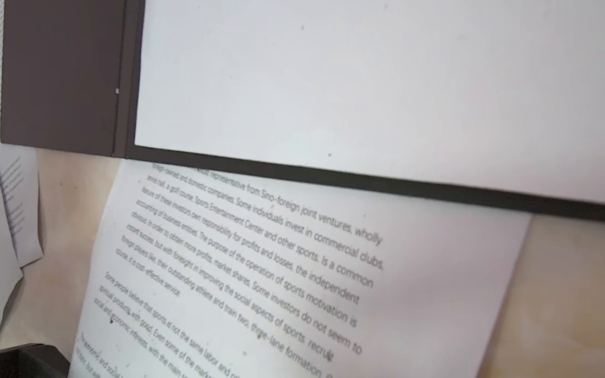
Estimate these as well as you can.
Depth estimate for the spot at pixel 403,182, please. Tell me briefly. Roughly 10.6 cm from the viewpoint.
Depth estimate for the spot at pixel 384,127, please. Tell me briefly. Roughly 11.0 cm from the viewpoint.
Depth estimate for the spot at pixel 322,65, please. Tell me briefly. Roughly 12.9 cm from the viewpoint.
Depth estimate for the spot at pixel 498,72, please. Tell me briefly. Roughly 9.0 cm from the viewpoint.
Depth estimate for the spot at pixel 312,60, please. Tell me briefly. Roughly 13.2 cm from the viewpoint.
Depth estimate for the spot at pixel 375,209, please. Tell me briefly. Roughly 11.3 cm from the viewpoint.
What's the distance to the spot at pixel 265,134 from the camera position? Tell me briefly. Approximately 14.4 cm.
